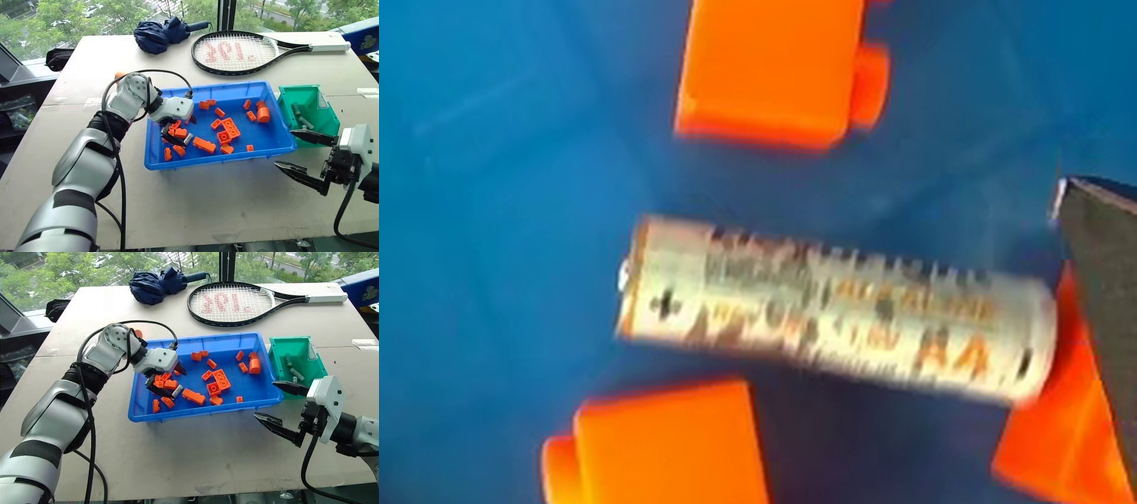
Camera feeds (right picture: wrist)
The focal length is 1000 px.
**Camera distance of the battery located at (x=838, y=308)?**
11 cm

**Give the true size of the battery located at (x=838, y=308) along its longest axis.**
5 cm

